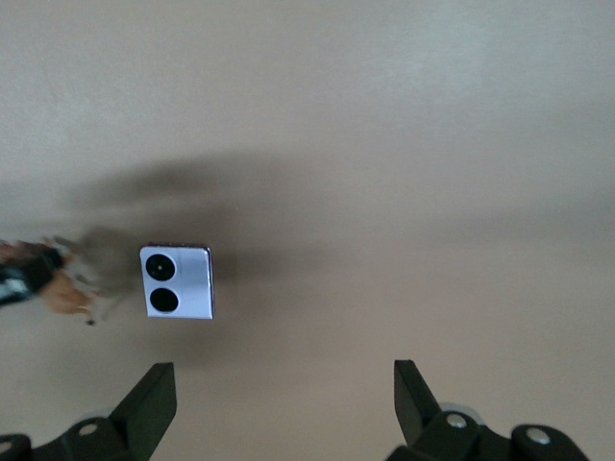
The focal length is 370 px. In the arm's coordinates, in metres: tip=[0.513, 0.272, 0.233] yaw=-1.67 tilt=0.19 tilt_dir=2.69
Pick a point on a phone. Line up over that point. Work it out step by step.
Phone: pixel (176, 269)
Spot straight below the gripper: (312, 222)
Offset right in the picture ~ -0.146 m
Offset up in the picture ~ -0.049 m
Picture right, in the arm's axes = (cos(yaw), sin(yaw)) = (cos(-1.67), sin(-1.67)) = (-0.099, -0.995)
Picture up, in the arm's axes = (-sin(yaw), cos(yaw)) = (0.995, -0.099)
Move = offset right * picture right + offset up * picture up = -0.146 * (-0.099, -0.995) + (-0.049) * (0.995, -0.099) = (-0.034, 0.150) m
New position = tip + move = (0.513, 0.272) + (-0.034, 0.150) = (0.479, 0.422) m
Length of the move = sqrt((-0.034)**2 + 0.150**2) = 0.154 m
Lined up before the move (within 0.02 m)? 0.154 >= 0.02, so no
